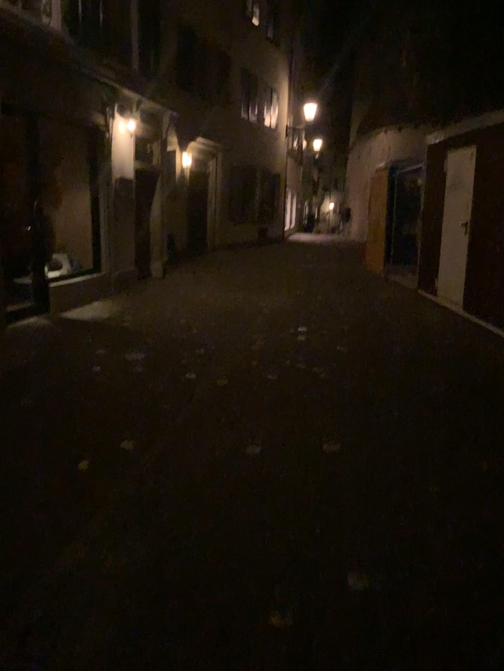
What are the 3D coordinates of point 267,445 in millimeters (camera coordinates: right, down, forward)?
(99, 696, 3314)

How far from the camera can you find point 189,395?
4117 mm

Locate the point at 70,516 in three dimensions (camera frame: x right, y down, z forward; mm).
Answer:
(-829, 867, 2578)

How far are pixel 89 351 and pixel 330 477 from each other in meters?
2.77

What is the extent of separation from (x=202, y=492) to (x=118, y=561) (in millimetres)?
603

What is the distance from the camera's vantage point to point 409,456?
3.17 metres

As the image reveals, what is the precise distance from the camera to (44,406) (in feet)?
12.2

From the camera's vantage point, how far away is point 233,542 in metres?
2.41

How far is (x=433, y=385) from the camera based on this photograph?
14.2 feet

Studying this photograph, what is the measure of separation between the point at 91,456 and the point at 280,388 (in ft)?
5.38

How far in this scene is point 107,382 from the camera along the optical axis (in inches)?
167

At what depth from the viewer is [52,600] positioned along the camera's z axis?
208cm

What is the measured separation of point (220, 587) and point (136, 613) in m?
0.33

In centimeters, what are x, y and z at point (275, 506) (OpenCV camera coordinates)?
(12, 85, 267)

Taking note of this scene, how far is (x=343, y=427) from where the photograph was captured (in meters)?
3.57

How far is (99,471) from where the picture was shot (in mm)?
2975
